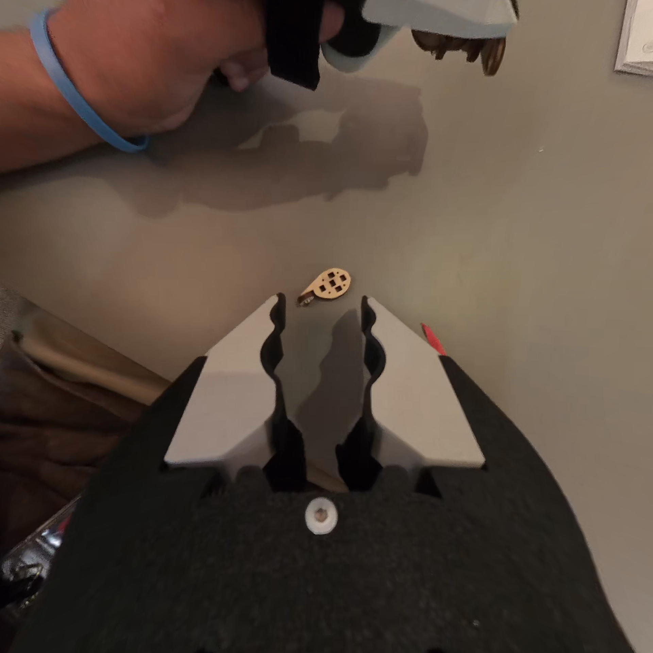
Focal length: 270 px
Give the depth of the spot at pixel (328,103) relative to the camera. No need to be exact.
Somewhere near 0.18 meters.
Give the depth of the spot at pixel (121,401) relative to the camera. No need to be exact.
Somewhere near 0.20 meters.
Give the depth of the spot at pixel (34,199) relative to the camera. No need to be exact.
Somewhere near 0.19 meters.
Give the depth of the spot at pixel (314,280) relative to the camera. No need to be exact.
Somewhere near 0.17 meters.
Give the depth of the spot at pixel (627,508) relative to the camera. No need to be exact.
Somewhere near 0.15 meters.
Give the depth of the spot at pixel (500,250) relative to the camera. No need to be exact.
Somewhere near 0.17 meters.
